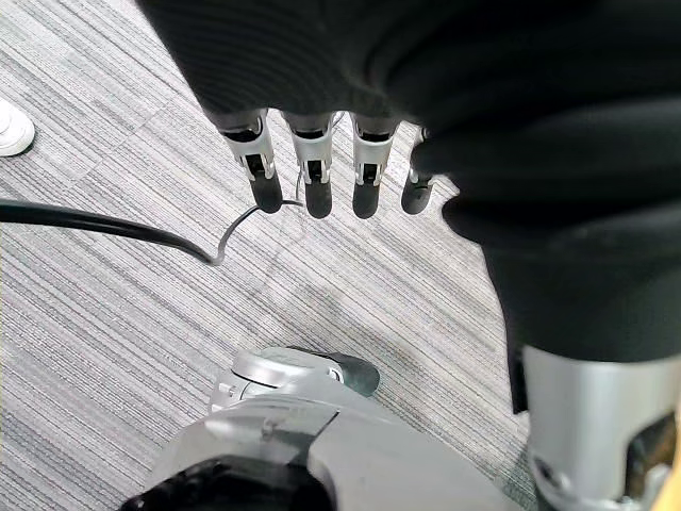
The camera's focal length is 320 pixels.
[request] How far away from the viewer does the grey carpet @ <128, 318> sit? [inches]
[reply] around 20.1 inches
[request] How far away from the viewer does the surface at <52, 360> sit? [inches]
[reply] around 18.8 inches
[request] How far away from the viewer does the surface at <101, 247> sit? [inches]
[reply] around 20.5 inches
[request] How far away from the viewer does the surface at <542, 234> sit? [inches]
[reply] around 1.7 inches
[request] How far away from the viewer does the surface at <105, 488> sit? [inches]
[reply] around 18.1 inches
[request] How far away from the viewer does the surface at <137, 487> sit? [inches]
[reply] around 18.5 inches
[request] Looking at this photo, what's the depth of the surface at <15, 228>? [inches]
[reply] around 19.6 inches
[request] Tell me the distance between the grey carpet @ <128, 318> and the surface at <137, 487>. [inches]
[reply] around 9.7 inches
